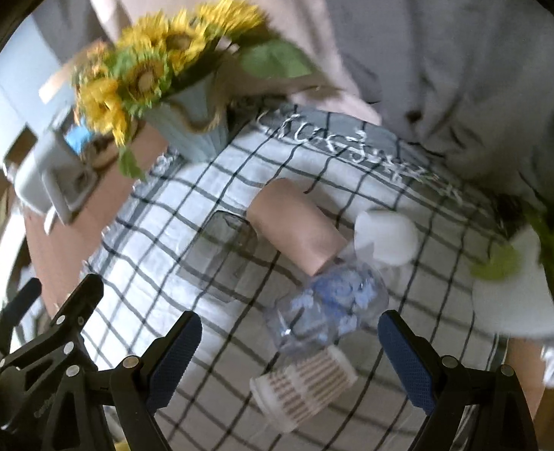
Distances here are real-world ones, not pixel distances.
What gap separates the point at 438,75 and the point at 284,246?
11.38 inches

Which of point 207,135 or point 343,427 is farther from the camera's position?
point 207,135

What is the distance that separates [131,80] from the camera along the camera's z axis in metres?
0.178

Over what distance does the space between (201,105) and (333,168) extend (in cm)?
21.8

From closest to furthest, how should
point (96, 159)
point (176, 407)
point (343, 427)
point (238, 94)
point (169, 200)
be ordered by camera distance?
point (343, 427) < point (176, 407) < point (169, 200) < point (238, 94) < point (96, 159)

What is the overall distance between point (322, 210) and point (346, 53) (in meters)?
0.272

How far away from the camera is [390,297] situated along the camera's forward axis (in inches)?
10.11

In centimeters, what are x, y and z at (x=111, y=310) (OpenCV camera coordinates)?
(-26.6, 12.6, 28.6)

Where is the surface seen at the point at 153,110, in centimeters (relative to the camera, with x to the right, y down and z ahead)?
(-16.3, -15.6, 25.3)

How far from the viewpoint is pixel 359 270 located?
215mm

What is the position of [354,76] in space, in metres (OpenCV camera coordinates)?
(0.128, -0.261, 0.329)

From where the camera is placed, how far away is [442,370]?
2.10 inches

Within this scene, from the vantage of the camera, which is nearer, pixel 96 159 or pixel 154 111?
pixel 154 111

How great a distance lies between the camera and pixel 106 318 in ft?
0.920

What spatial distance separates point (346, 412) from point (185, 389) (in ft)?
0.667

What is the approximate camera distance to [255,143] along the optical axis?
0.400 meters

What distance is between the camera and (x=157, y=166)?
0.410m

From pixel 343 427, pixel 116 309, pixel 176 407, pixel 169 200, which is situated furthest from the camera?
pixel 169 200

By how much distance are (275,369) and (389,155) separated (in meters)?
0.342

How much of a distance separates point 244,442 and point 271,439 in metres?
0.035

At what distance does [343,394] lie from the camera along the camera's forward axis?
0.210 meters

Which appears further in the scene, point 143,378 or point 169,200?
point 169,200

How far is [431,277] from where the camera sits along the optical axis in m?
0.260
